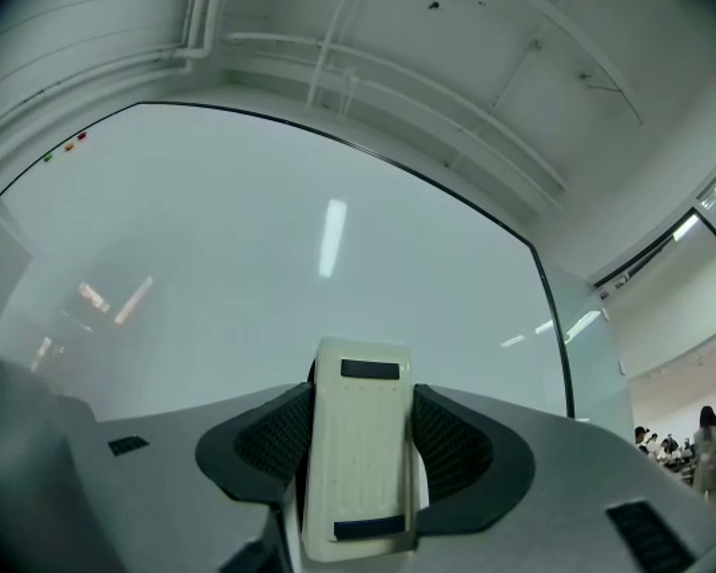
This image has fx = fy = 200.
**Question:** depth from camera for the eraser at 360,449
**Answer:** 8.0 cm

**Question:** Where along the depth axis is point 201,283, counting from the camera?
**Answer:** 12.6 cm

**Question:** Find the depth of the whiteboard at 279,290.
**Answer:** 14.2 cm

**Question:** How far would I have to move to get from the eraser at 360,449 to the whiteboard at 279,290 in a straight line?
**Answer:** 11.2 cm

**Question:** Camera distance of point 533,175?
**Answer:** 141.1 cm

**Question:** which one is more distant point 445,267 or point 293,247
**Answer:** Point 445,267

